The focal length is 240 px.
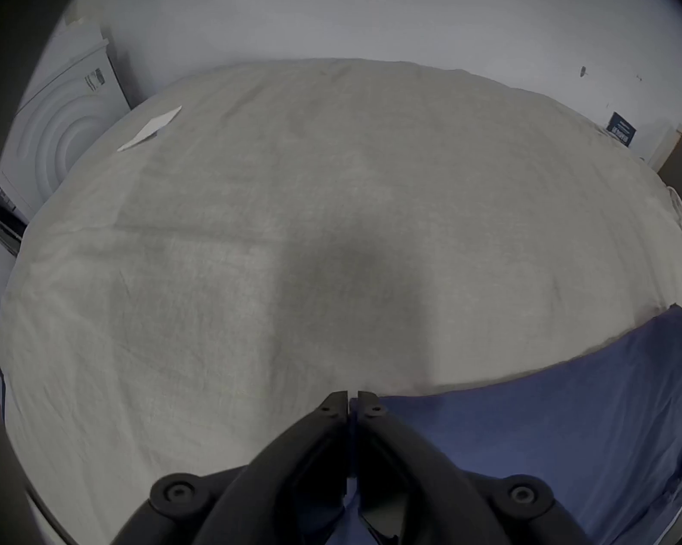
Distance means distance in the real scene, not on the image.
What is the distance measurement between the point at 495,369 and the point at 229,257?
0.626ft

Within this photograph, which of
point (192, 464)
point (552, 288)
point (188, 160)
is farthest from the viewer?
point (188, 160)

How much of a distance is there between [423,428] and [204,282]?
164 millimetres

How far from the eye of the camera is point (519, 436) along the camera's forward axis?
0.317ft

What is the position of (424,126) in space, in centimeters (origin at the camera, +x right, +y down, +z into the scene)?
(10.0, -18.1, 25.4)

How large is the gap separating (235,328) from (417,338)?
10.8cm

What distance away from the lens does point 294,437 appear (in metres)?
0.068

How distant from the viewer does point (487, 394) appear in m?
0.112

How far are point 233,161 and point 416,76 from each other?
1.432 ft

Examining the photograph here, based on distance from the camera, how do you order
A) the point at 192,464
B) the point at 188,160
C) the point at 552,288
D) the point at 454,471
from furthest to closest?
the point at 188,160 → the point at 552,288 → the point at 192,464 → the point at 454,471

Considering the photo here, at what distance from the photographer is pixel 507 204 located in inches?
7.28

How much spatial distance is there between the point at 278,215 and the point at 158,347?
12.9 centimetres

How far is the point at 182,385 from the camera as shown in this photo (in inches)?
4.74

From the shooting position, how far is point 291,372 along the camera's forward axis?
12.5 cm

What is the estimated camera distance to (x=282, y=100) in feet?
0.994

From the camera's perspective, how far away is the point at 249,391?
120 mm

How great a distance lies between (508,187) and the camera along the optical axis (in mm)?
198

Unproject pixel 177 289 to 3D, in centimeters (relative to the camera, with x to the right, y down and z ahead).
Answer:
(-11.8, 1.1, 15.0)

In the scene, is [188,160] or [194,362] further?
[188,160]

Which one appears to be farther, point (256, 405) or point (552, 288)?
point (552, 288)

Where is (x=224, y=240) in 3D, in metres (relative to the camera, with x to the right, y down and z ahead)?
(-0.087, -0.025, 0.168)

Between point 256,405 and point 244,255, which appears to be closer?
point 256,405

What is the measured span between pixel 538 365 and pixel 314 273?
0.535 ft
